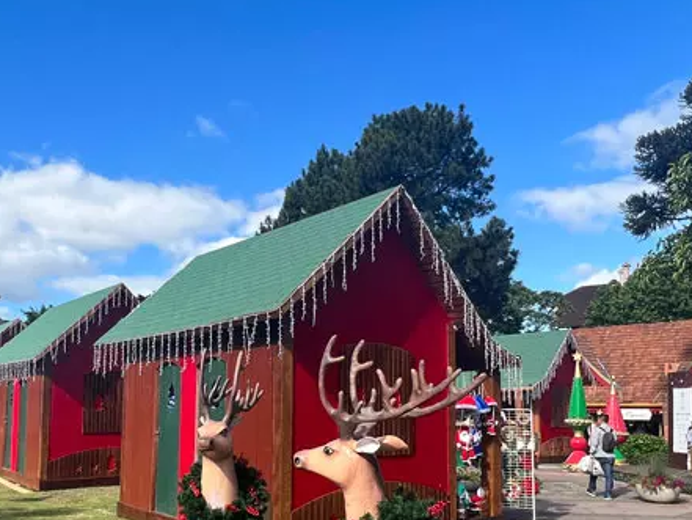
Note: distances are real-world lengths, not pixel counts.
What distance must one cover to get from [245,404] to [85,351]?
39.4ft

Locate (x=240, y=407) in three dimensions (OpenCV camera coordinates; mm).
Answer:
(-1138, 1588, 7004)

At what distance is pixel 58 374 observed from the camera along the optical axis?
55.3 feet

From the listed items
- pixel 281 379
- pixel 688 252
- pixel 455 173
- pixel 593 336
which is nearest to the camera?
pixel 281 379

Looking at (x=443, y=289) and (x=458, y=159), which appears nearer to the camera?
(x=443, y=289)

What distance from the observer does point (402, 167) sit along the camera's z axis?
162 feet

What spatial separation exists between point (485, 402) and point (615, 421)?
7.96m

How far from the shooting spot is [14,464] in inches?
715

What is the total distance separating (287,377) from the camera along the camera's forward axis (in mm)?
9355

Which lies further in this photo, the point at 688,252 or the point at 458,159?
the point at 458,159

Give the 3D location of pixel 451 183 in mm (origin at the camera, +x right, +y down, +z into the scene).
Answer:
(7287, -5217, 51341)

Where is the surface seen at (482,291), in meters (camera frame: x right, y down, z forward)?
(8.35, 2.23, 43.96)

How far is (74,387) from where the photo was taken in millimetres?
17125

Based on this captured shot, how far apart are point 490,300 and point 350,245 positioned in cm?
3530

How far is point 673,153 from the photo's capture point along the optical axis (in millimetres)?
52093

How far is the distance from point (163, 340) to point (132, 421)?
6.80ft

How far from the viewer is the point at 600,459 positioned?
18.7 metres

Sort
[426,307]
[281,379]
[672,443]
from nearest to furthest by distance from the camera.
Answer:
[281,379] → [426,307] → [672,443]

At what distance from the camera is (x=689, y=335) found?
3047cm

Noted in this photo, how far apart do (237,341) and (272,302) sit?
44.2 inches

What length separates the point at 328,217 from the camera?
40.1ft

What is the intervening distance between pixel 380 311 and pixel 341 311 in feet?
2.79

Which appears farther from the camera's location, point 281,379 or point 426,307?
point 426,307
